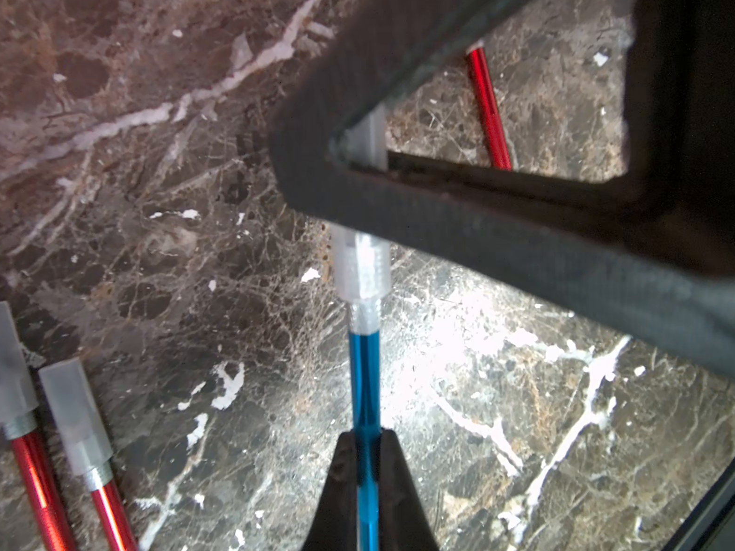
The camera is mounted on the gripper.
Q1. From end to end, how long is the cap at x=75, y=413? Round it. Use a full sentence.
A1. Tip to tip, the cap at x=75, y=413 measures about 4cm.

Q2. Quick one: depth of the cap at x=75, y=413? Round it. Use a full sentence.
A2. Along the camera's viewing axis, the cap at x=75, y=413 is 12cm out.

